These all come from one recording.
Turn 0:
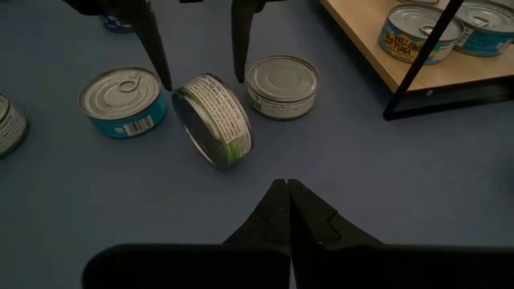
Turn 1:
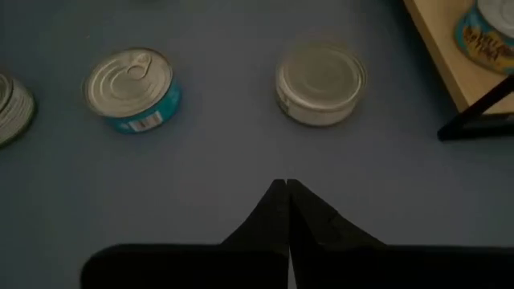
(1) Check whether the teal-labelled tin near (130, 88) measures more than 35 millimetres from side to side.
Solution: yep
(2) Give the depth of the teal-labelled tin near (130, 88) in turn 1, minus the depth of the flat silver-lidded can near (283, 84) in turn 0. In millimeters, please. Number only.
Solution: -52
